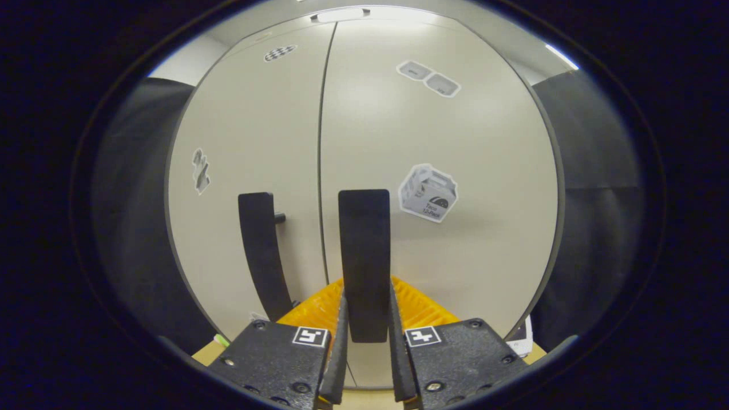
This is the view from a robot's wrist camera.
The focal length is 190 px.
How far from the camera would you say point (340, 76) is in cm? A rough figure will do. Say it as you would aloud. Fourteen centimetres
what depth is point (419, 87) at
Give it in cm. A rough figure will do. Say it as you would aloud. Thirteen centimetres
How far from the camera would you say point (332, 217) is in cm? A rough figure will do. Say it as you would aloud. Fourteen centimetres
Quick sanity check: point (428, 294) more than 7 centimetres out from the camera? Yes
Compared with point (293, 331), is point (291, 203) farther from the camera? Yes
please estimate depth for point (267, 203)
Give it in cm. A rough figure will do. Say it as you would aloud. Ten centimetres
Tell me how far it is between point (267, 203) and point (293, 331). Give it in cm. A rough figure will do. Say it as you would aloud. Eight centimetres
